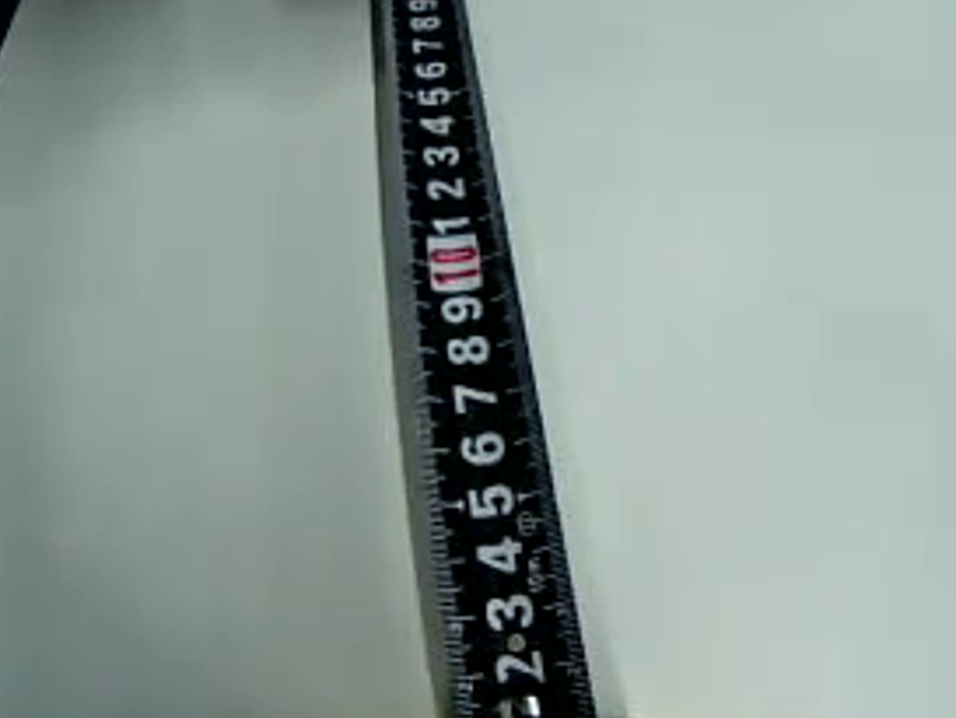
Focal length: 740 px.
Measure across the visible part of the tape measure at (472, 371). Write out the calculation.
True span ≈ 2.4 cm
Edge pixels: (404, 384), (525, 362)
Apparent span = √((525 - 404)² + (384 - 362)²) = 123 px
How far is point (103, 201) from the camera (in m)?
0.17
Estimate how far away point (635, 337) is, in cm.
15.6
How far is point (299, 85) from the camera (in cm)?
18.6
